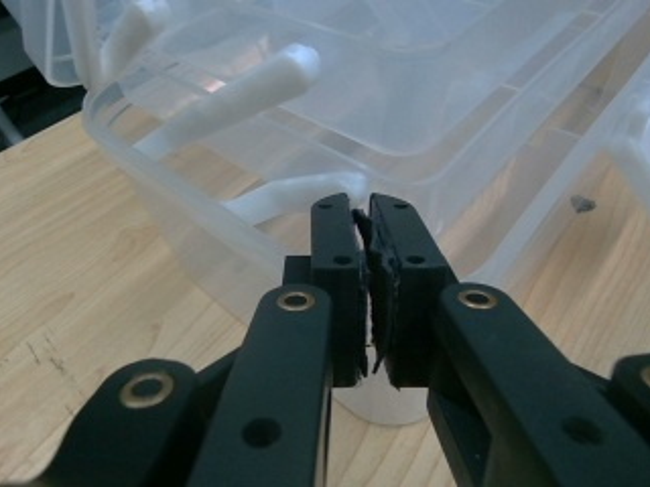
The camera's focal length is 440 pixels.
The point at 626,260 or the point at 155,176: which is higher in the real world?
The point at 155,176

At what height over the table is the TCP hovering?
4.4 inches

